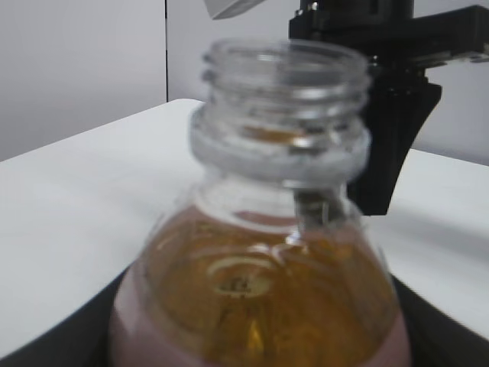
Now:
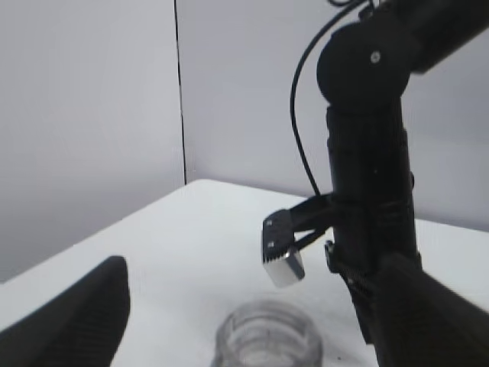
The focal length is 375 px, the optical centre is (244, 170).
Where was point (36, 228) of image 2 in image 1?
[4, 143]
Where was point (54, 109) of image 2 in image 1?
[23, 10]
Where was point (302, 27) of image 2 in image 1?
out of view
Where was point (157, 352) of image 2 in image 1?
[131, 258]
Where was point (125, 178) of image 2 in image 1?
[103, 100]
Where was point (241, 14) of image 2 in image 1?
out of view
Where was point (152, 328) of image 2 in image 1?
[127, 237]
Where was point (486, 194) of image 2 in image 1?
[479, 132]
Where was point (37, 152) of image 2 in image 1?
[4, 58]
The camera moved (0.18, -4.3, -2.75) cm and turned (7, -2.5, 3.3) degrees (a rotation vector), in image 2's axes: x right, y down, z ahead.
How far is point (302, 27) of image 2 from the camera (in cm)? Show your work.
In image 1: out of view, so can't triangulate
Estimated depth ≈ 61.7 cm
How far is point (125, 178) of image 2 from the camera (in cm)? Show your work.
In image 1: (103, 100)
Lens distortion: small
With the camera's turn undone = (103, 100) rotated by (-7, 2.5, -3.3) degrees = (121, 155)
Disparity in y = 155 - 178 = -23 px
Pixels from centre = 155 - 170 = -15 px
Depth = (focal length × move down - pixels from centre × move ahead) / disparity = (375 × (-4.3) - (-15) × (-2.75)) / (-23) = (-1612.5 - 41.25) / (-23) = -1653.75 / (-23) = 71.9 cm
